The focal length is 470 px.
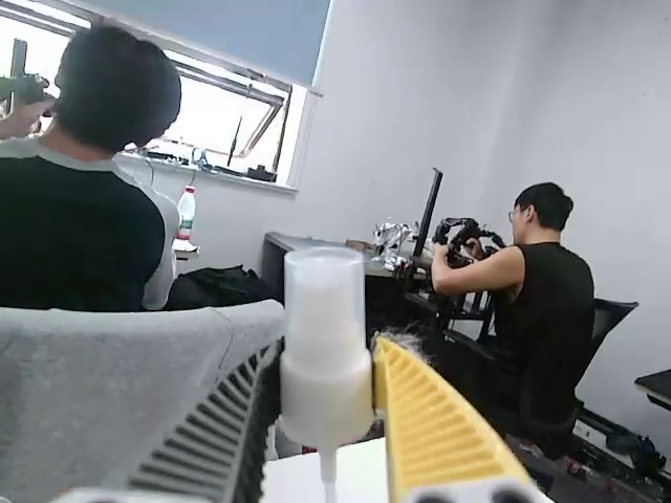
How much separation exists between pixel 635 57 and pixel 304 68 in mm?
1940

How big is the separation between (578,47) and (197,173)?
2.53m

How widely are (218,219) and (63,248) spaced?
211.3 centimetres

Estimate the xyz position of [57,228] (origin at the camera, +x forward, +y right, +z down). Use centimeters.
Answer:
(75.5, -44.5, -4.0)

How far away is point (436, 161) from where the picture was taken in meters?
3.51

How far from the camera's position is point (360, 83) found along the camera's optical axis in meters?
3.04

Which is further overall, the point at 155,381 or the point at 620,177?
the point at 620,177

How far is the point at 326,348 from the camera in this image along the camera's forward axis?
11.3cm

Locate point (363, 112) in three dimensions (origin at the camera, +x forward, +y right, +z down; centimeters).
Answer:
(311.7, 17.2, -93.0)

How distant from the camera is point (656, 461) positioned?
2280 millimetres

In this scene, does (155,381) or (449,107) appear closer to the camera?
(155,381)

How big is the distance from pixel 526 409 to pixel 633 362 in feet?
4.28

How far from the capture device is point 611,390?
2.69m

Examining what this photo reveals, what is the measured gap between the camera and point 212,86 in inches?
105.41

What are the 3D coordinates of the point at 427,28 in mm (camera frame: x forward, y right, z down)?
(3167, 600, -1500)

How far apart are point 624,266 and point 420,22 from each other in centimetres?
197.5

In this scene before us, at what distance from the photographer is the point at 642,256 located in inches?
103.73

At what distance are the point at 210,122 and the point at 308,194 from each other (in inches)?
29.56

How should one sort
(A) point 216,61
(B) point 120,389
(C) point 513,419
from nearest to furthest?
(B) point 120,389 < (C) point 513,419 < (A) point 216,61

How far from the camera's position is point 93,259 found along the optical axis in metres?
0.79

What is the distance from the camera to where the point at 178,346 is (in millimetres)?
532

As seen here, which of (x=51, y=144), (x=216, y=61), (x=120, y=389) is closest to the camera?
(x=120, y=389)
